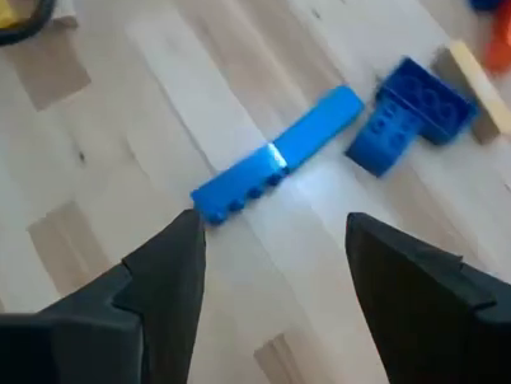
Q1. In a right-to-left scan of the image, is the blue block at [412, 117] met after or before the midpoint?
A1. before

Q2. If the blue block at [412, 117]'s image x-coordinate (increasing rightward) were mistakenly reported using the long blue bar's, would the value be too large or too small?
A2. too small

